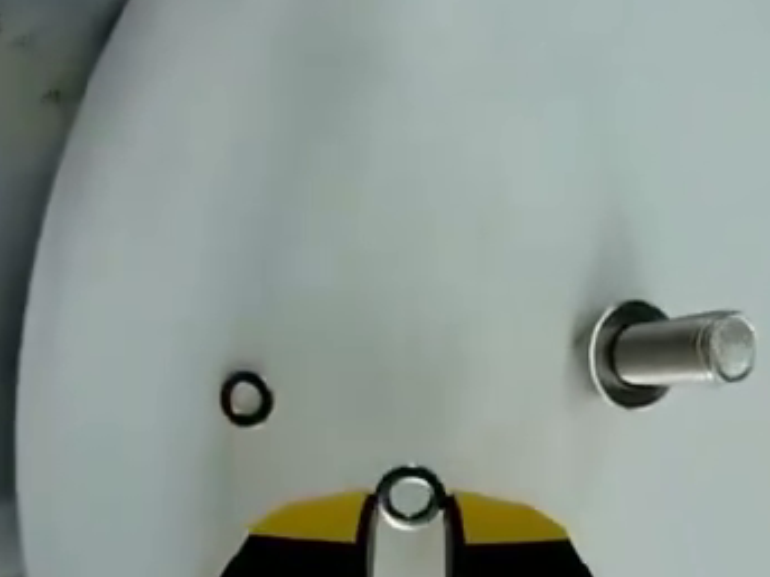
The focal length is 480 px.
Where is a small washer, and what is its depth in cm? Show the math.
Pixel: (247, 412)
Edges: (226, 379), (266, 419)
Size in pixels = √((266 − 226)² + (419 − 379)²) = 57 px
Real size ≈ 1.9 cm
Depth = focal length × real size / size in pixels = 480 × 1.9 / 57 = 16.0 cm
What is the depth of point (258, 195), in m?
0.163
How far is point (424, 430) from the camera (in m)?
0.152
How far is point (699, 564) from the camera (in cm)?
14.3
